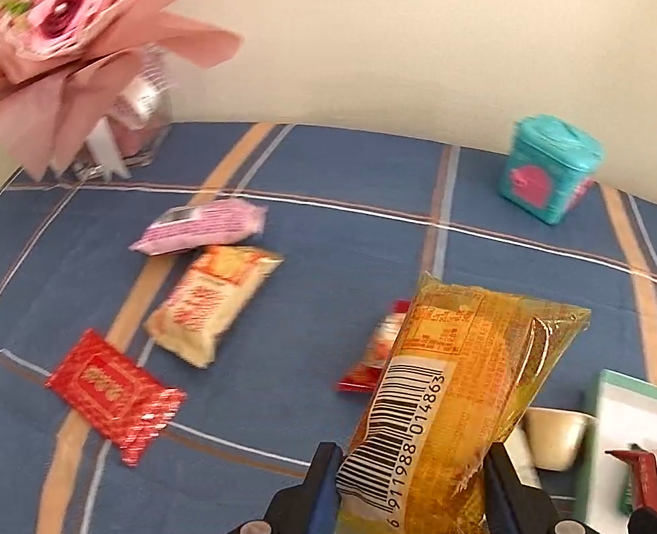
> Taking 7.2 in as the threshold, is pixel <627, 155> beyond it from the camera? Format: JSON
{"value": true}
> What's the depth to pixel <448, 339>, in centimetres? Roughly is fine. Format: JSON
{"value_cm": 12}
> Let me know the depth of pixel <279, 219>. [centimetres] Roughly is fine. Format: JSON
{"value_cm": 37}
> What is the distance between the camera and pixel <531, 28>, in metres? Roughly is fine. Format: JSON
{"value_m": 0.37}
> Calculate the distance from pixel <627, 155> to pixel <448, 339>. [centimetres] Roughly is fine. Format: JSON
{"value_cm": 49}
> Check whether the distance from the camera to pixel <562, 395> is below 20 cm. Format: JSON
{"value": false}
